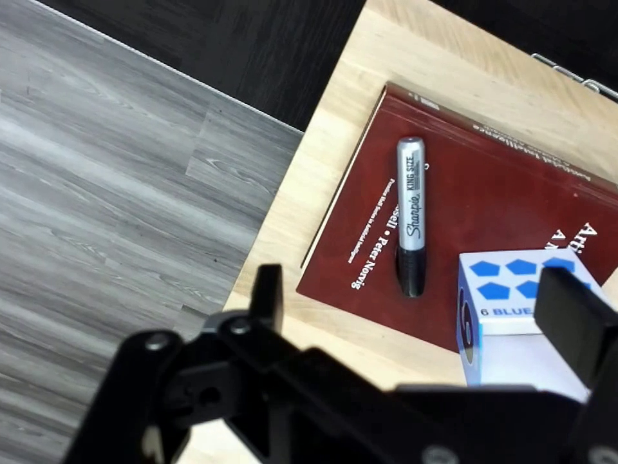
extra camera distance the spot at 318,75 compared to the dark red book at 486,187 (centimetres): 85.0
the box at 503,283 distance from viewpoint (centimetres): 36.2
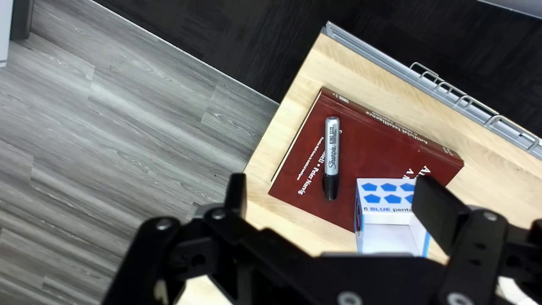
the box at 381,197 distance from viewpoint (centimetres): 45.4
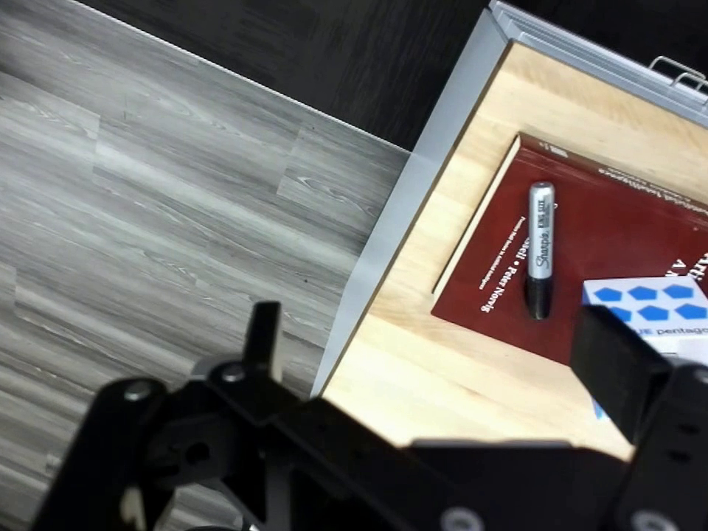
the spot at 92,51 distance from viewpoint (centimetres): 140.7
